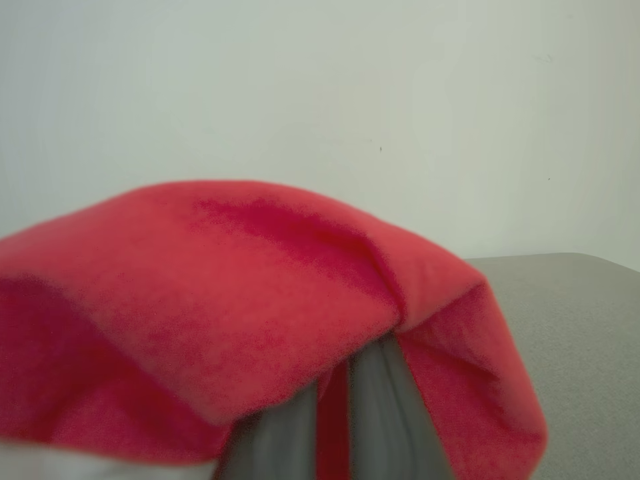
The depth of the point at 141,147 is 44 centimetres.
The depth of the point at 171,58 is 42 centimetres.
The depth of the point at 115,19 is 38 centimetres.
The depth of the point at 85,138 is 42 centimetres.
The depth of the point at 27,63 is 37 centimetres.
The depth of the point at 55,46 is 37 centimetres.
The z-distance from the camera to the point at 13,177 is 41 centimetres.
